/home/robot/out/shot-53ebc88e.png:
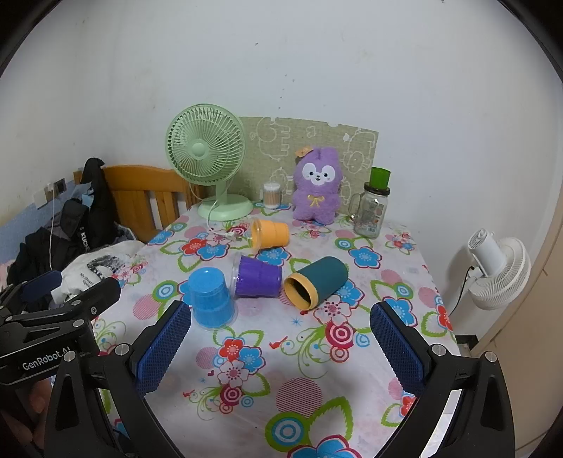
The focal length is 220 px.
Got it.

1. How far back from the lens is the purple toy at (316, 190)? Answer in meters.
0.574 m, roughly.
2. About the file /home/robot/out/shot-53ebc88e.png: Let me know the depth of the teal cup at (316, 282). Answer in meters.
Maybe 0.333 m.
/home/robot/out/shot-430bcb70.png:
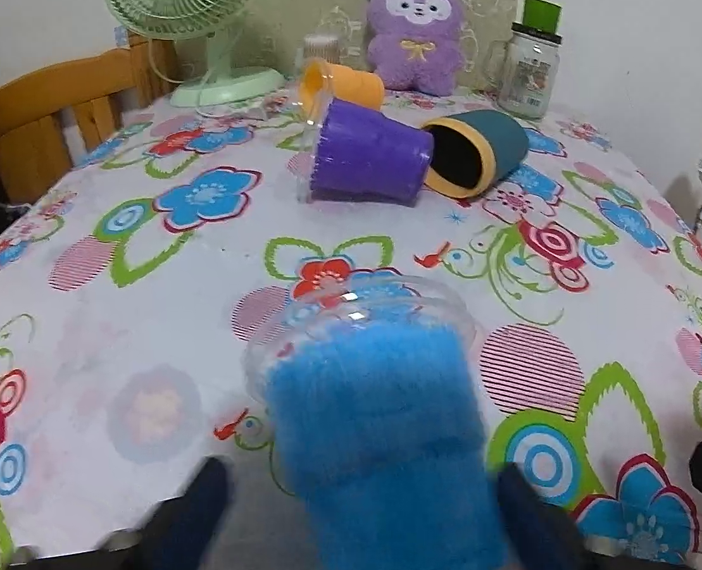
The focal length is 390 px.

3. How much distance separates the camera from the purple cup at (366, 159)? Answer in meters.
The camera is 0.237 m from the purple cup at (366, 159).
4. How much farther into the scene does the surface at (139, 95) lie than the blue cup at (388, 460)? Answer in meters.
The surface at (139, 95) is farther by 0.486 m.
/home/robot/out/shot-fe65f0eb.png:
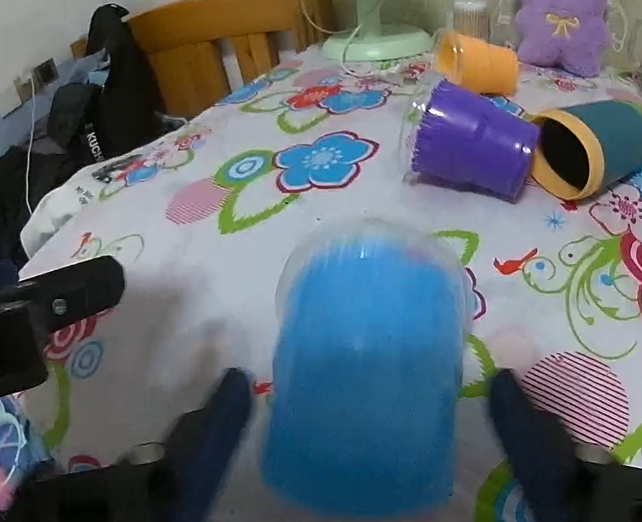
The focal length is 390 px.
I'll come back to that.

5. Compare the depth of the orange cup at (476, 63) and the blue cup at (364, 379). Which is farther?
It's the orange cup.
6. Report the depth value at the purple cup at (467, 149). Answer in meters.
0.217 m from the camera.
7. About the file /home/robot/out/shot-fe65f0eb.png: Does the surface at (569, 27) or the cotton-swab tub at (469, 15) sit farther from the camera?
My answer is the cotton-swab tub at (469, 15).
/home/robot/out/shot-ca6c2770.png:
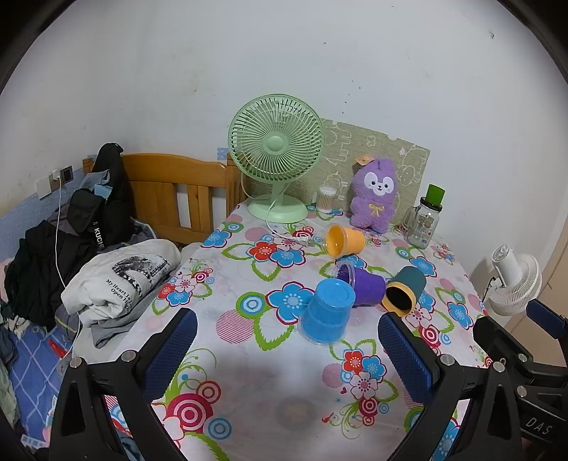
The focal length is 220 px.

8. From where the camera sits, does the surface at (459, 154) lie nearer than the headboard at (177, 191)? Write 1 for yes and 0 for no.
1
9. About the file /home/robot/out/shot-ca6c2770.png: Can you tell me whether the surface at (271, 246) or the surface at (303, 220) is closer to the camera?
The surface at (271, 246).
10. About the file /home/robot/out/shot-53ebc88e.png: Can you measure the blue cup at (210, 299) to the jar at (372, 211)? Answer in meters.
Looks like 0.442 m.
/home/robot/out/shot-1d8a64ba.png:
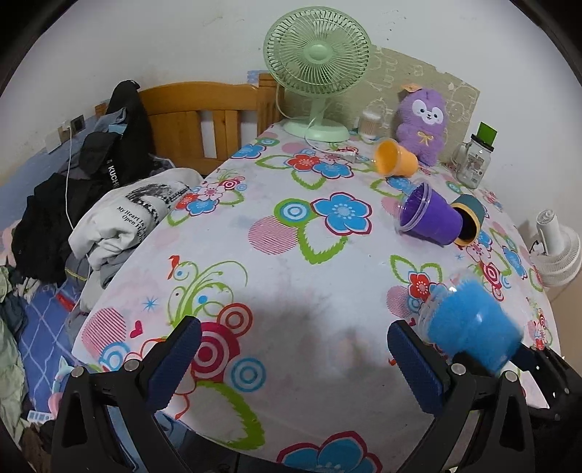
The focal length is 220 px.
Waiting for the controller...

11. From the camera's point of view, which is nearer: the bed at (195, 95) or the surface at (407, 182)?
The surface at (407, 182), I think.
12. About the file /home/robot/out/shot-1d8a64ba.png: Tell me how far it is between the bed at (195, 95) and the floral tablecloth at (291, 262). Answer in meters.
Somewhere around 0.696 m.
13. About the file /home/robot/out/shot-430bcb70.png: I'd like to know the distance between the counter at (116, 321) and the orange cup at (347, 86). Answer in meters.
It's about 0.302 m.
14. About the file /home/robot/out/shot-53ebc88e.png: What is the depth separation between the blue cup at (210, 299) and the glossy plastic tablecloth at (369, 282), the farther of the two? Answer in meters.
By about 0.135 m.
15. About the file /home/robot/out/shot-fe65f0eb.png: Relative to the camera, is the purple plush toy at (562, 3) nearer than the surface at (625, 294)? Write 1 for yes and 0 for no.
0
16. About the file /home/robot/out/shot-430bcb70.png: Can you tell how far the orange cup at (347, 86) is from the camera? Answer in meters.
It's 0.358 m away.
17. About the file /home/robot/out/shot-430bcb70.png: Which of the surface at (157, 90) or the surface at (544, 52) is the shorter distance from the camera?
The surface at (544, 52) is in front.
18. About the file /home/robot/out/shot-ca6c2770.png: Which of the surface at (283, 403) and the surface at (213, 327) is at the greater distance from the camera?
The surface at (213, 327) is further.
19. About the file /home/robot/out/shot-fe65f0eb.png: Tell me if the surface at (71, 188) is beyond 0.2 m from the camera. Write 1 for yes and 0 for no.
1
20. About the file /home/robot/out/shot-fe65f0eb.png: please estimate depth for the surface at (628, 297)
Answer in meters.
Somewhere near 0.166 m.
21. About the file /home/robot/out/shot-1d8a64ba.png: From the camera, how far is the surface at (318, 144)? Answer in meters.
It's 0.454 m away.
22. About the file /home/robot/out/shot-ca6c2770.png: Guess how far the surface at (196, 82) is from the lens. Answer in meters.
Close to 0.536 m.
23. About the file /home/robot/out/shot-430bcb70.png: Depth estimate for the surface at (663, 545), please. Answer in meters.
Depth: 0.100 m.
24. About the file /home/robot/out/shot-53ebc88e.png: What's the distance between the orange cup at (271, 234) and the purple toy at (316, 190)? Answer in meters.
Roughly 0.206 m.
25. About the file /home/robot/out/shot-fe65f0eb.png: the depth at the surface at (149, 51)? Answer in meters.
I'd say 0.853 m.
